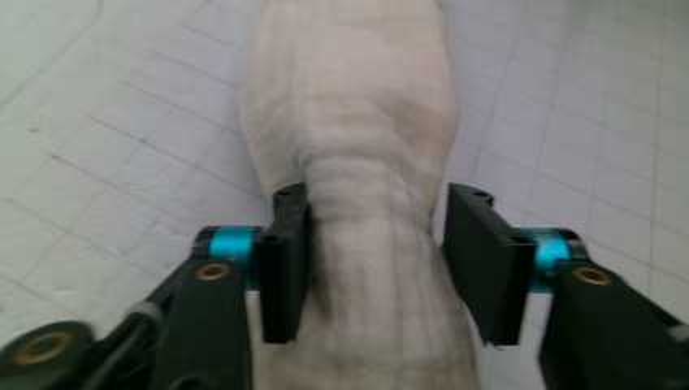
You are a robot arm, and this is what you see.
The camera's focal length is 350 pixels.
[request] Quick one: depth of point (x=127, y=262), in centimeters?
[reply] 11.4 cm
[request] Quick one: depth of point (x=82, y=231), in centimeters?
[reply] 11.7 cm
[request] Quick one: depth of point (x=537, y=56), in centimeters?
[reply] 17.4 cm
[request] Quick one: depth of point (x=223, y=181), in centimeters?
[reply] 13.0 cm
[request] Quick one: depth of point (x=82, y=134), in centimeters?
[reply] 13.3 cm
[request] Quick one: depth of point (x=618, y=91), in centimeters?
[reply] 16.8 cm
